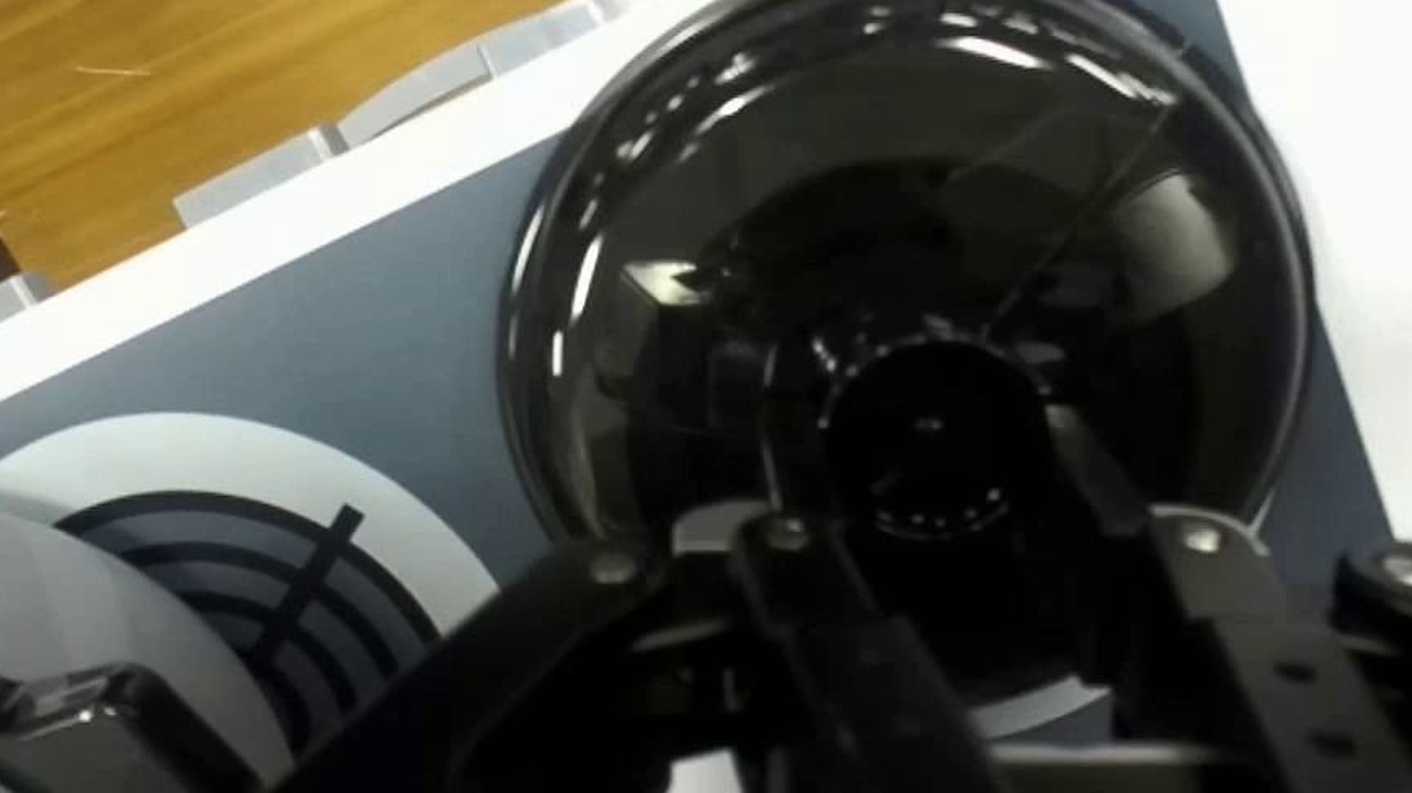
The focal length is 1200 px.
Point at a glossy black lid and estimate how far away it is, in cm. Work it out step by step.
Pixel: (926, 159)
Edge pixels: (519, 251), (1301, 241)
Apparent size = sqrt((1301 - 519)^2 + (251 - 241)^2) = 782 px
Real size: about 11.0 cm
Distance = focal length * real size / apparent size = 1200 * 11.0 / 782 = 16.9 cm
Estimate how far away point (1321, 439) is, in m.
0.189
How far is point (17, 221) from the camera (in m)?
0.705
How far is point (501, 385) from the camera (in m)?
0.179
